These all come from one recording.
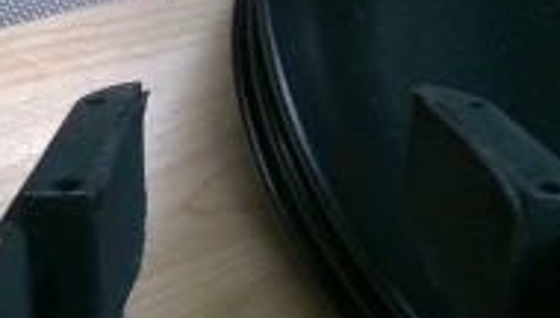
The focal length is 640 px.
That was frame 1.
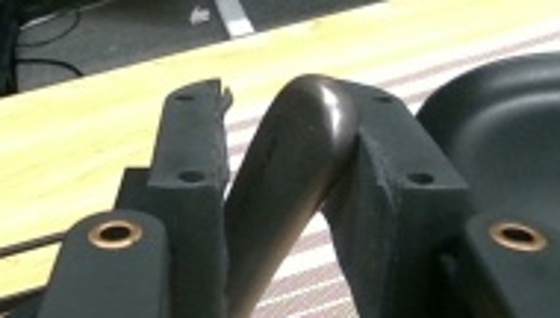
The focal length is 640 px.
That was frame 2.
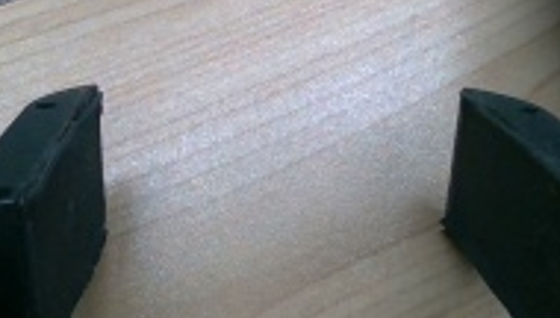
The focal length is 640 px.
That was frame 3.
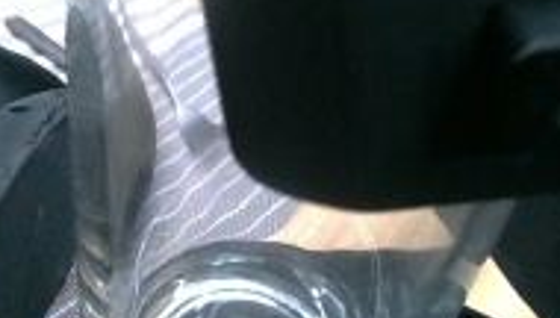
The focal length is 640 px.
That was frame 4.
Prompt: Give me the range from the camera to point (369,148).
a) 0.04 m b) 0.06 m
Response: a

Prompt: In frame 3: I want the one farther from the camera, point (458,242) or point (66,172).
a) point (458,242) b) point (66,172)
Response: a

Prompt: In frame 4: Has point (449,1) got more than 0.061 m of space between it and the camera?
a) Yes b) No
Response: b

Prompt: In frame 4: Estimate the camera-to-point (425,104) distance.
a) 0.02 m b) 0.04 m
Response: b

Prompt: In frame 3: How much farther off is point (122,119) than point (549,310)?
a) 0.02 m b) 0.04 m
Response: b

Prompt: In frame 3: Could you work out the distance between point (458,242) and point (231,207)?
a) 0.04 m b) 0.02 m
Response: a

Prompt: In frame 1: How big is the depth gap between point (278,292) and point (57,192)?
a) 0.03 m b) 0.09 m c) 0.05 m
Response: b

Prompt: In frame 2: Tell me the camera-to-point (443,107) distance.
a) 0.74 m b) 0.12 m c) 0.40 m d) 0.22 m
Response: c

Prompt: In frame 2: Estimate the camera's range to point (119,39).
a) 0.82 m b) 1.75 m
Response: b

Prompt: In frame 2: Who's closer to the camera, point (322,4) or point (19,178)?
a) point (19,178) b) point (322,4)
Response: a

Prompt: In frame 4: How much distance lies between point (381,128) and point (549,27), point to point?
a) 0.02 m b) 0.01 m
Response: b

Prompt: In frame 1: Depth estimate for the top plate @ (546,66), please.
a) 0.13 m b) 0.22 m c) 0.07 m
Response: b

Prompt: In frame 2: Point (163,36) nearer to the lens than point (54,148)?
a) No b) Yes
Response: a

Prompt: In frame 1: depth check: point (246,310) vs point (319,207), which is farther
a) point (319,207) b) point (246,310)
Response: b

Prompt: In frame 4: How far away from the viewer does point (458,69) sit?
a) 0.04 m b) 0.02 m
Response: a

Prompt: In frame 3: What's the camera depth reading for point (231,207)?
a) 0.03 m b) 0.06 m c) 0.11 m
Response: c

